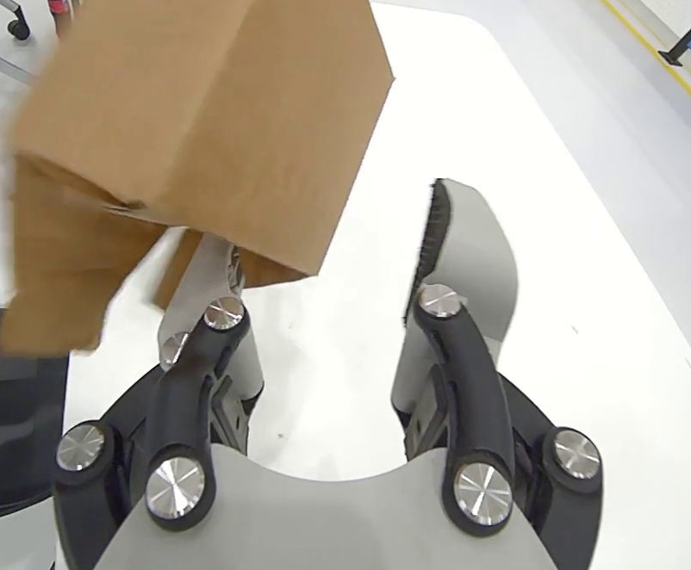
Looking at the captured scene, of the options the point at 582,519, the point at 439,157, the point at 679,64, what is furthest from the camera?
the point at 679,64

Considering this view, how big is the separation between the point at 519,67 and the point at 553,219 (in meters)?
1.724

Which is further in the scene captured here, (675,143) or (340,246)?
(675,143)

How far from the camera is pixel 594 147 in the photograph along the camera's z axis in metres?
1.674

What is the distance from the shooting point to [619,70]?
6.758 feet

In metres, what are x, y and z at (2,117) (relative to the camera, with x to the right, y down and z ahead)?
(-0.963, -0.453, 1.068)

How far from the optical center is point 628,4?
2497 millimetres

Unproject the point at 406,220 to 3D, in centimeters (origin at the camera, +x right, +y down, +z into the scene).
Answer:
(5.8, -6.3, 43.5)

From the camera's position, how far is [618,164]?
1.664 metres

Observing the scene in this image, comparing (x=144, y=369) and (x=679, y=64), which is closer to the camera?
(x=144, y=369)

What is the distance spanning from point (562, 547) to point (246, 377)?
6.7 centimetres

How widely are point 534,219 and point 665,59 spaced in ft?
9.348

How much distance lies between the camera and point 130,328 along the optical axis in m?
0.326

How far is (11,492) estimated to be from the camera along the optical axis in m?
0.608

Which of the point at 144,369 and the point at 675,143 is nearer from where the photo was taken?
the point at 144,369

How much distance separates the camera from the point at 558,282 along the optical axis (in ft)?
1.477

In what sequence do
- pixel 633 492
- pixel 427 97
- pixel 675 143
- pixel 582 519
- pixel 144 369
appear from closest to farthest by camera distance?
1. pixel 582 519
2. pixel 144 369
3. pixel 633 492
4. pixel 427 97
5. pixel 675 143

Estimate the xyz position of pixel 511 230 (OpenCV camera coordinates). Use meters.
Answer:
(0.183, -0.057, 0.466)

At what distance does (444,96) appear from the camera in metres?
0.548

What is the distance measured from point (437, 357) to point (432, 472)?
2.3 cm

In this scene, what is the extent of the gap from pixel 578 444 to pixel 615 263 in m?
0.494

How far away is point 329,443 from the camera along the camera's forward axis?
32.8 centimetres

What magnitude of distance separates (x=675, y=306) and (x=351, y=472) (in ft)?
5.063
